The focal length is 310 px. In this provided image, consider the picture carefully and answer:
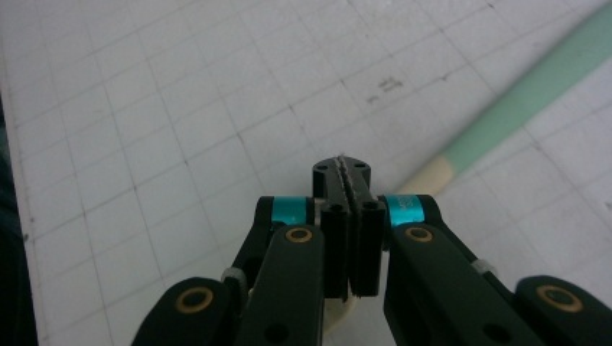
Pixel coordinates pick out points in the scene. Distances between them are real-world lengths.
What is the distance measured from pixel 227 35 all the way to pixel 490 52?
0.11 metres

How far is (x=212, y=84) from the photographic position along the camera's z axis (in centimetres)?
13.8

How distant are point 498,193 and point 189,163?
116mm

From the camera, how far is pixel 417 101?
12.1cm

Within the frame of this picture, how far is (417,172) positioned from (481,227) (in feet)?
0.09

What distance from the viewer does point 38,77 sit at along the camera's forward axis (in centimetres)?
15.6

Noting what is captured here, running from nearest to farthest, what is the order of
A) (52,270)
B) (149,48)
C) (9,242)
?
(52,270) → (149,48) → (9,242)

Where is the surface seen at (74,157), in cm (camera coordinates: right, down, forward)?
(-10.2, -0.6, 13.7)

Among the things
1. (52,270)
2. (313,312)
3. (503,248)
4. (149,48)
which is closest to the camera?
(313,312)

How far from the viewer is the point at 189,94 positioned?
0.454 feet

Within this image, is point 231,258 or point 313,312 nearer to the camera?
point 313,312

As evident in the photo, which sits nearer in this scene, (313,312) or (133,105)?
(313,312)

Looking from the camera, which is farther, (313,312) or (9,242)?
(9,242)

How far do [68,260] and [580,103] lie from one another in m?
0.20

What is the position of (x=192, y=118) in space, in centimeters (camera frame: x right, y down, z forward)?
(-4.9, -2.3, 13.4)

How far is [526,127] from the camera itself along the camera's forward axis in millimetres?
112

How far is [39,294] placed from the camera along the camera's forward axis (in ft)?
0.39

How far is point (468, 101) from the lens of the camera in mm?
118

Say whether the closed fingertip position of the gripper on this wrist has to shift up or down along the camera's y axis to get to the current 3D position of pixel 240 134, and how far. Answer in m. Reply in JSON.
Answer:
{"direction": "up", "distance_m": 0.022}

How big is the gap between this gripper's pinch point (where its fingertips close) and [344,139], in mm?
22

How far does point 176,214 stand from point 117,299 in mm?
37

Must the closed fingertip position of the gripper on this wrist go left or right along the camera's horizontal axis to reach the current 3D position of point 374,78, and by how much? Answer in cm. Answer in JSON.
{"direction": "right", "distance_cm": 1.9}

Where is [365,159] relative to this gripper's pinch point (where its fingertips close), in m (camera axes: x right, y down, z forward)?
(0.013, -0.011, 0.005)

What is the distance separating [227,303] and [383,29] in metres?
0.13

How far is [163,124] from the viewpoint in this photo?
136mm

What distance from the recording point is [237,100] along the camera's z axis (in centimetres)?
13.4

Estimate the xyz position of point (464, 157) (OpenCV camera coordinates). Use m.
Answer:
(0.057, -0.005, 0.112)
